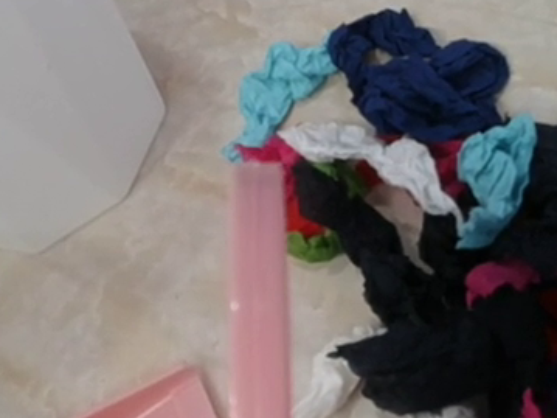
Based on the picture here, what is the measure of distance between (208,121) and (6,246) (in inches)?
5.53

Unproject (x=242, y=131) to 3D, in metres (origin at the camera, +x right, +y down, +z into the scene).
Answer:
(-0.020, -0.043, 0.441)

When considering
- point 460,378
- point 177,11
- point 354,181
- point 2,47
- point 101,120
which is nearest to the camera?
point 460,378

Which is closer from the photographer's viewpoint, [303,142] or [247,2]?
[303,142]

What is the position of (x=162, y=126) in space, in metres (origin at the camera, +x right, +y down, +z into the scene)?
(-0.069, -0.049, 0.470)

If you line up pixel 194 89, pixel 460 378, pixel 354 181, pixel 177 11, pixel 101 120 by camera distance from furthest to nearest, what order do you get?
1. pixel 177 11
2. pixel 194 89
3. pixel 101 120
4. pixel 354 181
5. pixel 460 378

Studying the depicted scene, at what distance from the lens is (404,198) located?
0.385 metres

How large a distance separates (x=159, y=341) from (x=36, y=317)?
0.083 m

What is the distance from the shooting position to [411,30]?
42.8 cm

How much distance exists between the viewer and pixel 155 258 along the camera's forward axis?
0.419 m

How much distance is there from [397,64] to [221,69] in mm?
130

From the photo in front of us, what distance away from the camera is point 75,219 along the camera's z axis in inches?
17.37

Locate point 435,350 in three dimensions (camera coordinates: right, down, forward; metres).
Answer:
(0.061, 0.054, 0.300)

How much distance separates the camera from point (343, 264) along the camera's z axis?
378 millimetres

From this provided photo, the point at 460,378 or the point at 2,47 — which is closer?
the point at 460,378

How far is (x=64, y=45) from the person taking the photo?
372 mm

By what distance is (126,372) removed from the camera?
38.8cm

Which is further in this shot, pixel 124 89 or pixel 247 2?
pixel 247 2

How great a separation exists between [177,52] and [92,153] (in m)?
0.116

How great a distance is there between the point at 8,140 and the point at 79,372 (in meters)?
0.124

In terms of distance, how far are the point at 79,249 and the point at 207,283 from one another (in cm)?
8.9

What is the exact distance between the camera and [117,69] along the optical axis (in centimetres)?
41.9

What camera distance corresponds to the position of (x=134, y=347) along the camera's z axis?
394mm
